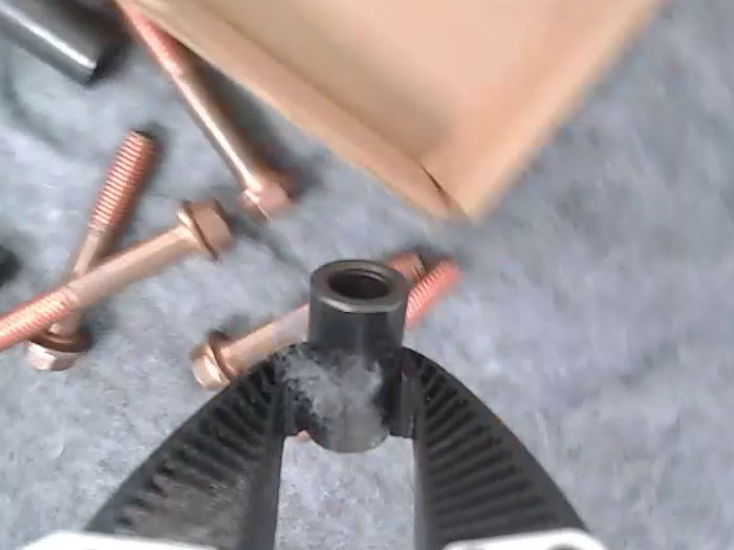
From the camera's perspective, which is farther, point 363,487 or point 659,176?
point 363,487

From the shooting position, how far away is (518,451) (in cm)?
9.5

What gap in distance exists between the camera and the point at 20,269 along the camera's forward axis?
0.176m

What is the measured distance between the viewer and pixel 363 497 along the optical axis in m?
0.199

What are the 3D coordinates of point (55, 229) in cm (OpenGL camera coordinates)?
(-9.0, 1.3, -17.2)

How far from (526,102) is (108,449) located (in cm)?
16.7

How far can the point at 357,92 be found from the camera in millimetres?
157

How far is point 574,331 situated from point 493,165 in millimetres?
81

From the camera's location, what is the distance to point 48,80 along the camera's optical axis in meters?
0.159

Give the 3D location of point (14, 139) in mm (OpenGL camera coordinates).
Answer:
(-97, 38, -165)

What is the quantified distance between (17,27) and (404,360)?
0.126 meters

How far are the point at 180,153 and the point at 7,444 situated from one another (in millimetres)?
115

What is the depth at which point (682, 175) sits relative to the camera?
0.164 m

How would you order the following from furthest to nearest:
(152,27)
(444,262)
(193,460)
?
(444,262), (152,27), (193,460)

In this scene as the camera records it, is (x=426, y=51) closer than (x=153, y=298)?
Yes

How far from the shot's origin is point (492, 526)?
3.23 inches

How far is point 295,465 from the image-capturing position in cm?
19.7

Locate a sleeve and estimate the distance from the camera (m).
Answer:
(356,307), 0.106 m
